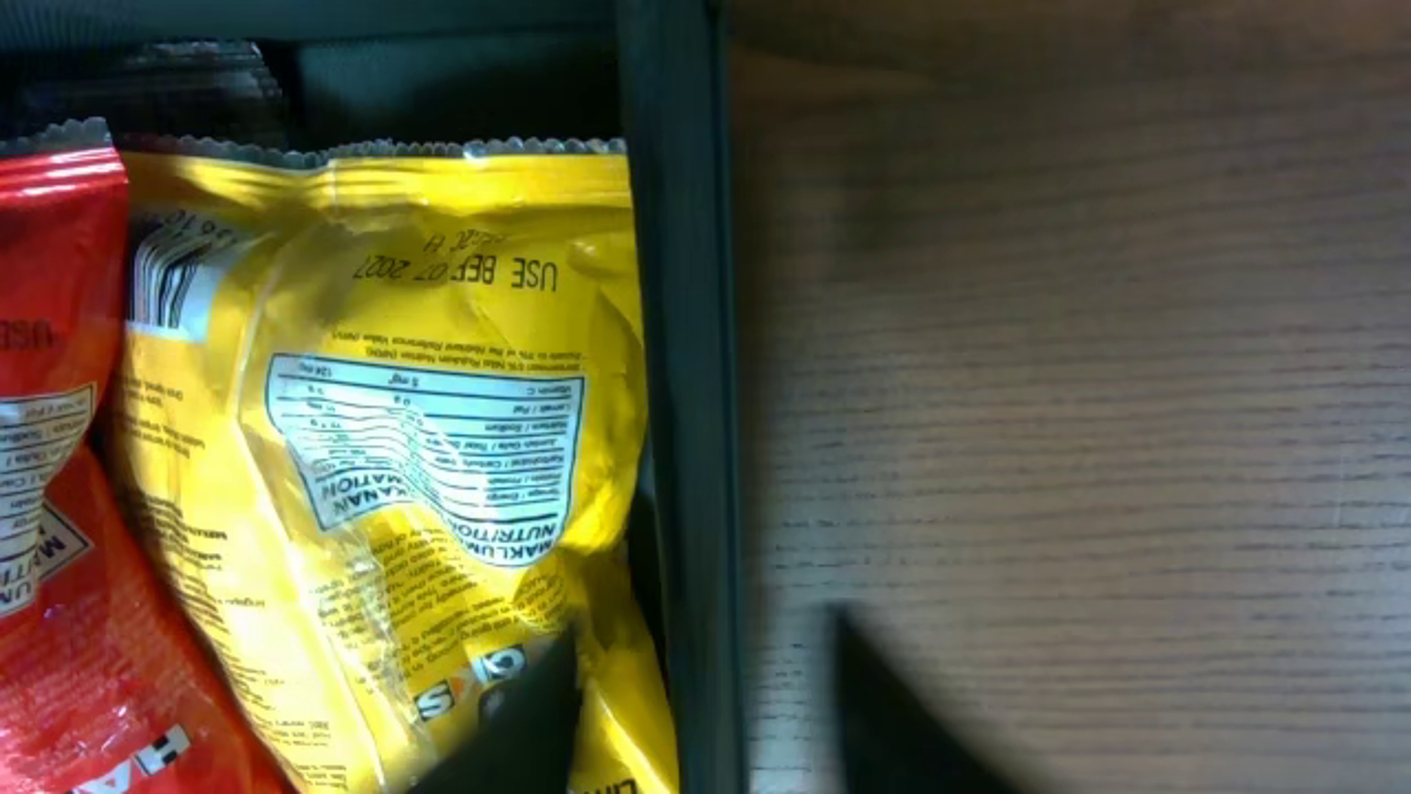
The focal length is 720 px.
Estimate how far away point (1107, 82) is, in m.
0.117
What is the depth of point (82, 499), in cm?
10.7
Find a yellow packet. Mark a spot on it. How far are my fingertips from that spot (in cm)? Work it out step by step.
Where the fingertips would meet: pixel (697, 656), depth ~ 9.5 cm
Yellow packet: pixel (380, 417), depth ~ 9.5 cm
Ahead = object depth - fingertip depth = 9.5 - 9.5 = 0.0 cm
Right of the fingertips ~ -4.2 cm
Down from the fingertips ~ -3.2 cm
Total distance = sqrt(ahead**2 + right**2 + down**2) = sqrt(0.0**2 + (-4.2)**2 + (-3.2)**2) = 5.3 cm
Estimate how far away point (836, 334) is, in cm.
13.4
